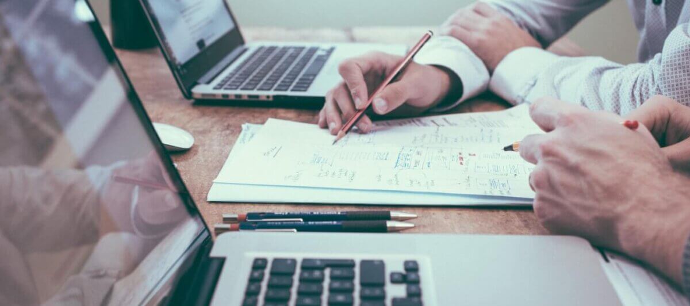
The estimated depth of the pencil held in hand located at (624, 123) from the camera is 48.1 centimeters.
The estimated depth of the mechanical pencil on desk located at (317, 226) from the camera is 48.0 centimeters.
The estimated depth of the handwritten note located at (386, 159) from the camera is 57.7 centimeters.
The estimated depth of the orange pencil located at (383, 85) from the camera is 65.2 centimeters.
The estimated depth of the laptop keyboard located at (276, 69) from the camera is 79.6 centimeters.
